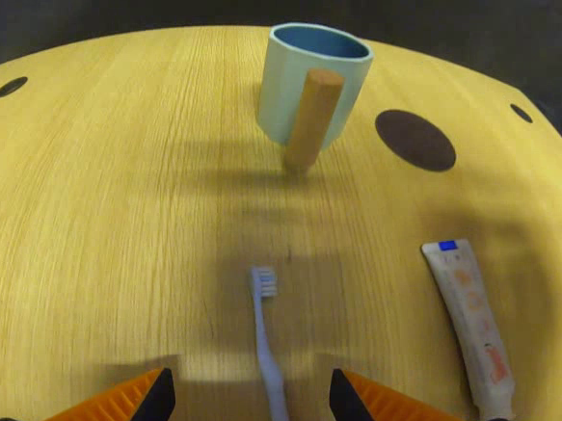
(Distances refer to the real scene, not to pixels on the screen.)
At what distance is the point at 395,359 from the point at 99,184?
23.6cm

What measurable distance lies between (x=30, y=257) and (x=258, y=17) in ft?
1.37

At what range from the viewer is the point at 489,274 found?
0.655 ft

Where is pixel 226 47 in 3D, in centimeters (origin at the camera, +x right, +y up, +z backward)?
(-6.1, 22.9, -32.6)

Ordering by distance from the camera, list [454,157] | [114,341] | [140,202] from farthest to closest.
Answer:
[454,157] → [140,202] → [114,341]

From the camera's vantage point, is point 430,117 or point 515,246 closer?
point 515,246

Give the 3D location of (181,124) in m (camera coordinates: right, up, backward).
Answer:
(-0.079, 0.082, -0.236)

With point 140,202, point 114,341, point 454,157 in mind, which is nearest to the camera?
point 114,341

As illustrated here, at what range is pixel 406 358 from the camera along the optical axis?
15.5cm

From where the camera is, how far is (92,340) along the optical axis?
0.438 feet

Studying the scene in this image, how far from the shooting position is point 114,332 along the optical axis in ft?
0.46

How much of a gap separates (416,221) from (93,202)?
0.760ft

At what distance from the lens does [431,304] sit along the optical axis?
0.18 metres

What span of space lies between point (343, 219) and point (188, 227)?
0.10 m

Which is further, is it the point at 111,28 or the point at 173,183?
the point at 111,28

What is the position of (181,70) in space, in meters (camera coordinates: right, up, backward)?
(-0.100, 0.172, -0.286)

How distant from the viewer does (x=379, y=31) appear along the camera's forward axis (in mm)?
370

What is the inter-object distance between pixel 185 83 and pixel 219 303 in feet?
0.79

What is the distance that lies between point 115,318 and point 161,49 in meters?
0.35

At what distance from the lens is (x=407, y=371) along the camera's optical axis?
0.492ft

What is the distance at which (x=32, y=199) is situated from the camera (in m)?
0.18

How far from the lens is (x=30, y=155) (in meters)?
0.20

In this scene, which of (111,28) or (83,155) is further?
(111,28)
